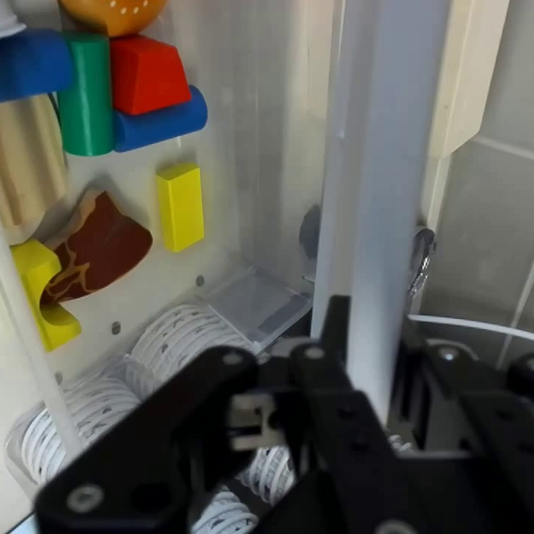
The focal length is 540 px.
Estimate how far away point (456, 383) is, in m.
0.12
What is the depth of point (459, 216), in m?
0.53
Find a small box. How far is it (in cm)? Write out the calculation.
Pixel: (179, 179)
Endpoints: (176, 165), (186, 247)
Size in the image = sqrt((186 - 176)^2 + (247 - 165)^2) = 83 px
Actual size: about 6.1 cm
Distance = focal length * actual size / size in the image = 540 * 6.1 / 83 = 39.7 cm
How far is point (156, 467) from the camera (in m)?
0.09
